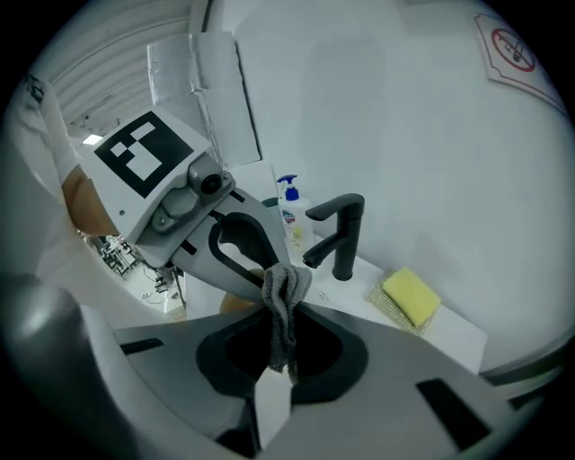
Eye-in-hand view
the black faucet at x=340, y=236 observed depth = 21.2 cm
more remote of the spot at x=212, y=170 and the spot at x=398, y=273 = The spot at x=398, y=273
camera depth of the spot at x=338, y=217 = 21.4 cm
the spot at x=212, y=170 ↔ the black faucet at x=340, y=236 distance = 19.6 cm
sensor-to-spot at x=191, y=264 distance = 8.9 cm
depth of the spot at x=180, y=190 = 8.4 cm
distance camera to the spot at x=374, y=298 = 21.3 cm
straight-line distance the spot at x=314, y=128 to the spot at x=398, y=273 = 36.8 cm
